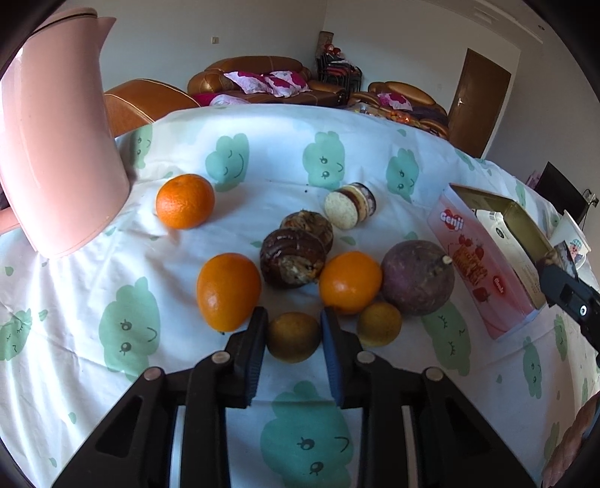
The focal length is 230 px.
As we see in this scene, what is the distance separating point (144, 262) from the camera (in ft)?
0.45

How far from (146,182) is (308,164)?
0.17m

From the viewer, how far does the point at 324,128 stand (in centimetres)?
20.3

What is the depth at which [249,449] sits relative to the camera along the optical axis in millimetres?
79

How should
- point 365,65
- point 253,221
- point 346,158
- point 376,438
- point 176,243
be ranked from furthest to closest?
1. point 365,65
2. point 346,158
3. point 253,221
4. point 176,243
5. point 376,438

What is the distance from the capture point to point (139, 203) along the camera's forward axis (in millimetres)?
181

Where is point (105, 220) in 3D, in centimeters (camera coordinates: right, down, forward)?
(-17.4, -3.4, 15.9)

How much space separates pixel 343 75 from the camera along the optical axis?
110.05 inches

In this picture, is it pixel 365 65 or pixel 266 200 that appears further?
pixel 365 65

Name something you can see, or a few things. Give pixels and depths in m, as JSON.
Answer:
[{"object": "layered sandwich cake", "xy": [351, 205], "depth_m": 0.163}, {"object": "orange", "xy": [185, 201], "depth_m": 0.149}, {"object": "purple passion fruit", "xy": [418, 277], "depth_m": 0.113}, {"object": "small yellow-brown fruit", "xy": [378, 323], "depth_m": 0.113}, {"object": "cloud-print tablecloth", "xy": [284, 157], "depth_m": 0.209}, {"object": "pink Genji tin", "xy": [483, 263], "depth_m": 0.142}]

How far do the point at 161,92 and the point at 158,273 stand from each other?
42.30 inches

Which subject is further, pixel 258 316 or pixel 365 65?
pixel 365 65

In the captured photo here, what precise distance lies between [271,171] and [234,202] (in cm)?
5.2

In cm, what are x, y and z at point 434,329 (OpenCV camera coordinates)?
(9.7, 5.0, 13.0)

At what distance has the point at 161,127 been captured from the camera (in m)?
0.19

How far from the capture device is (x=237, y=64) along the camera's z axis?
5.898 ft

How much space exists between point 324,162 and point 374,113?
6.827 feet

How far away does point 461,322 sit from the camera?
0.13 metres
